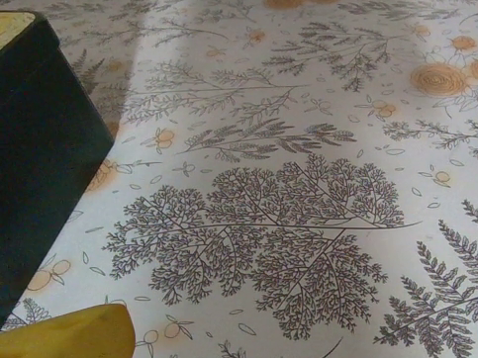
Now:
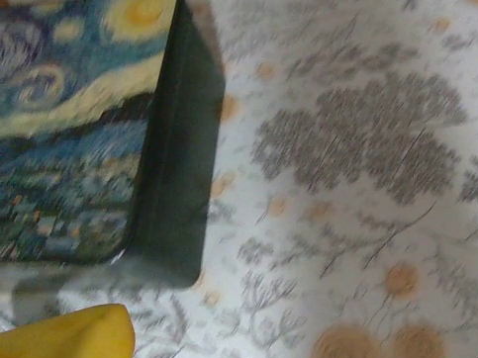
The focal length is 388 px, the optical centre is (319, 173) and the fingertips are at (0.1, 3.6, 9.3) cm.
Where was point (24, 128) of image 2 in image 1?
out of view
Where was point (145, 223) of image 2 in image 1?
out of view
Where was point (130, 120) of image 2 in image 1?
out of view
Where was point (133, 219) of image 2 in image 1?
out of view
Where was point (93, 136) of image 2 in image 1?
out of view
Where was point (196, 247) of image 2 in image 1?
out of view
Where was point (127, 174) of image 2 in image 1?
out of view
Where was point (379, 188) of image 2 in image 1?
[265, 308]
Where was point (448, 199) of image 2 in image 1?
[362, 336]
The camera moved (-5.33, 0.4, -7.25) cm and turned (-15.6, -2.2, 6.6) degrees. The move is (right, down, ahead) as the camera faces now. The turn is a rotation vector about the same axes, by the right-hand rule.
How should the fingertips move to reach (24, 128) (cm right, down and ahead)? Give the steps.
Same point in image 1: out of view, so can't triangulate
Depth ~ 20.9 cm
Right of the camera ~ -16.2 cm
Down from the camera ~ -2.5 cm
Offset = (right, down, depth) - fingertips = (-16.2, -2.5, 20.9) - (0.1, 3.6, 9.3) = (-16.3, -6.1, 11.6) cm
Would the fingertips close on that exact spot? no
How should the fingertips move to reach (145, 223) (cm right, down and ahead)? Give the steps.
Same point in image 1: out of view, so can't triangulate
Depth ~ 18.6 cm
Right of the camera = (x - centre x) * depth / focal length = (145 - 319) * 18.6 / 388 = -8.3 cm
Down from the camera = (y - centre y) * depth / focal length = (223 - 173) * 18.6 / 388 = 2.4 cm
Offset = (right, down, depth) - fingertips = (-8.3, 2.4, 18.6) - (0.1, 3.6, 9.3) = (-8.4, -1.2, 9.3) cm
Would the fingertips close on that exact spot? no
